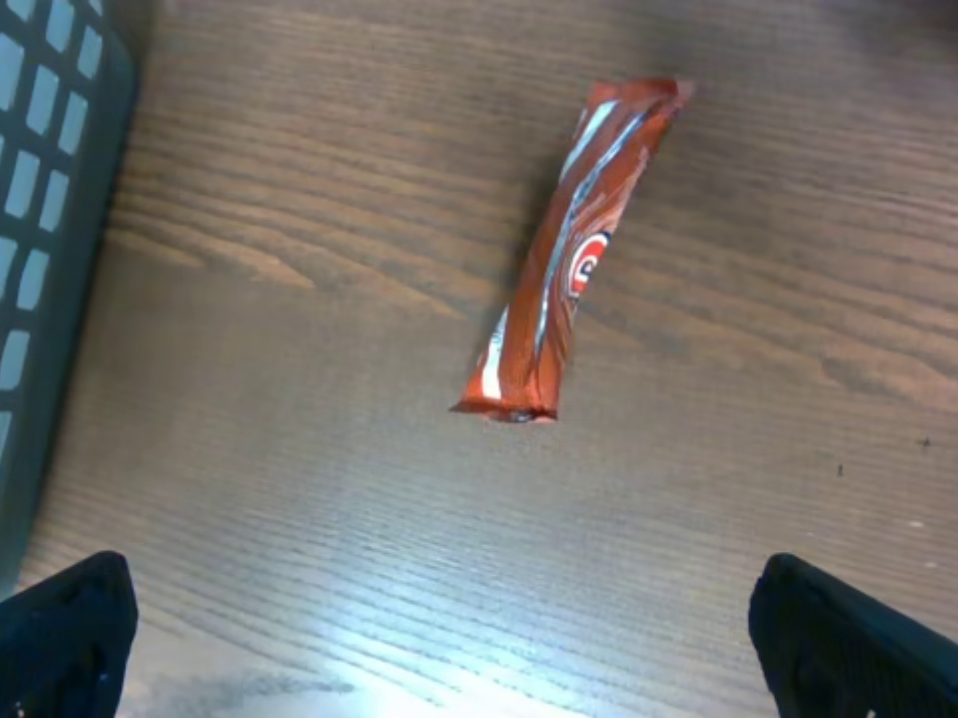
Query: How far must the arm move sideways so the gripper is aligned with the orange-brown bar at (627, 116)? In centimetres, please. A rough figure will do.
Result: 8 to the right
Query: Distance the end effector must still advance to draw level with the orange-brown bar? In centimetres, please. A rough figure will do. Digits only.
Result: 23
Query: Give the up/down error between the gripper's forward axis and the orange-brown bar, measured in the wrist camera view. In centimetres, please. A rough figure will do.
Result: 4 up
